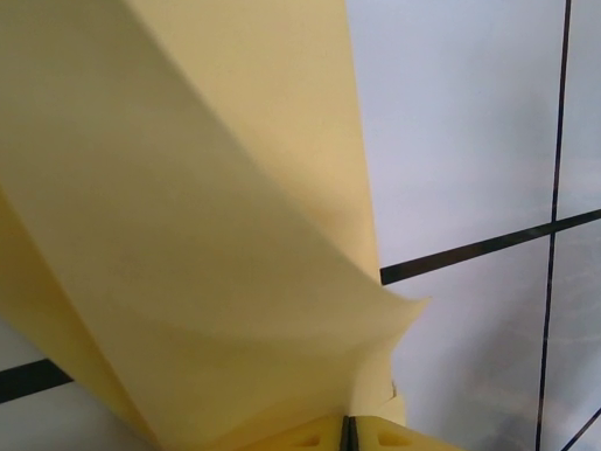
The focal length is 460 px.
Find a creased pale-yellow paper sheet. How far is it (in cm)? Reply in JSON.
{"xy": [229, 324], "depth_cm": 7.2}
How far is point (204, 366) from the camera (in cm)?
7.0
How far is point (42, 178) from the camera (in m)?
0.051
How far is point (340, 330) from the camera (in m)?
0.090
